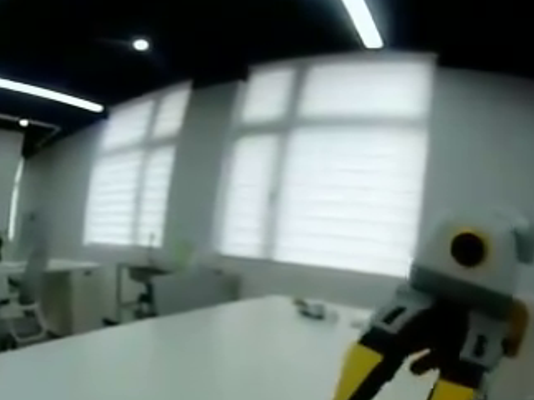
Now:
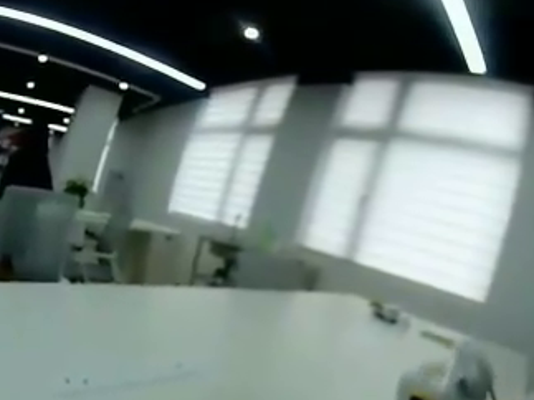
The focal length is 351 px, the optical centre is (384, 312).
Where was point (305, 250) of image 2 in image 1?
[222, 258]
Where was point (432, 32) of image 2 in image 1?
[323, 13]
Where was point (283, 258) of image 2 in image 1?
[202, 271]
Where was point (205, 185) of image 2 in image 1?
[116, 210]
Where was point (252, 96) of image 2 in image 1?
[149, 109]
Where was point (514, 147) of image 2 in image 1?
[419, 117]
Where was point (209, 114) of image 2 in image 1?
[109, 136]
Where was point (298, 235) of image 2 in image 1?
[213, 244]
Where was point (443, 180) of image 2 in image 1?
[351, 162]
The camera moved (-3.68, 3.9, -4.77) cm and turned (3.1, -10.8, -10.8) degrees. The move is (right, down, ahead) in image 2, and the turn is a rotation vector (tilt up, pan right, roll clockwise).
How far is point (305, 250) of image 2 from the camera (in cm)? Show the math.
In image 1: (222, 258)
Lens distortion: too large to triangulate
Estimated depth ≈ 298.0 cm
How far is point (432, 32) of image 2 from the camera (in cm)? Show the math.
In image 1: (323, 13)
Lens distortion: too large to triangulate
Estimated depth ≈ 215.0 cm
